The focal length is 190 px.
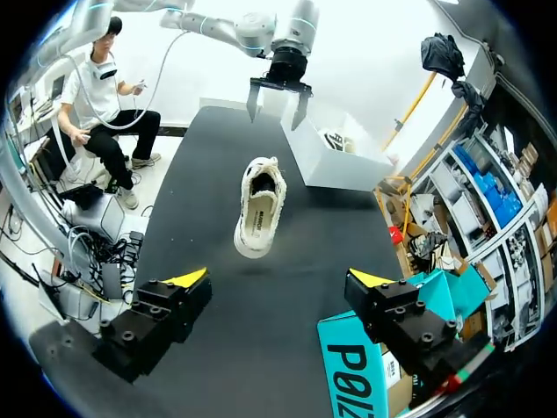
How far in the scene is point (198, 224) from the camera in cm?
36.3

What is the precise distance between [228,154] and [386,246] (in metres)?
0.556

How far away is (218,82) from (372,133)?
1.596 metres

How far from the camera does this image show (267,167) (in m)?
0.404

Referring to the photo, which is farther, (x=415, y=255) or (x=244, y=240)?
(x=415, y=255)

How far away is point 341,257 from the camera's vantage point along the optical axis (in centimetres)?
42.1

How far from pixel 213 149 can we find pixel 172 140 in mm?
1457

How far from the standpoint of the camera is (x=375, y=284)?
0.250 ft

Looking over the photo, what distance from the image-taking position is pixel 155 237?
314mm

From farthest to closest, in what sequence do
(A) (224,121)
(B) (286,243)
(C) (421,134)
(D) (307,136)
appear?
(C) (421,134) → (A) (224,121) → (D) (307,136) → (B) (286,243)

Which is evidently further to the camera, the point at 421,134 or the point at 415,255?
the point at 421,134

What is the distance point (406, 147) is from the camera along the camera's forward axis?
1662mm

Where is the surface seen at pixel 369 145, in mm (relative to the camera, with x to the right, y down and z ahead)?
(343, -241, 607)

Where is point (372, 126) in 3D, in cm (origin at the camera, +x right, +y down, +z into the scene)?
(97.2, -86.3, 159.9)

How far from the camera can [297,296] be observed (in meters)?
0.335

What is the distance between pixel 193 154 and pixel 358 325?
55.8cm

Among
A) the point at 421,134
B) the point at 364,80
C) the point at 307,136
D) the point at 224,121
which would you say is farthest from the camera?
the point at 421,134

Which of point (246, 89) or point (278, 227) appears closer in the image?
point (278, 227)

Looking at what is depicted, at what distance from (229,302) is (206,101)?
126.4cm

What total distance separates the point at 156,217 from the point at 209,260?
0.155 metres

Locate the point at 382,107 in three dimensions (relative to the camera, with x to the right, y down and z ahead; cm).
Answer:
(102.4, -100.0, 140.1)

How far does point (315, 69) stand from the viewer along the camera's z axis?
1182 mm

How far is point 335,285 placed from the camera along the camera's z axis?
1.218ft
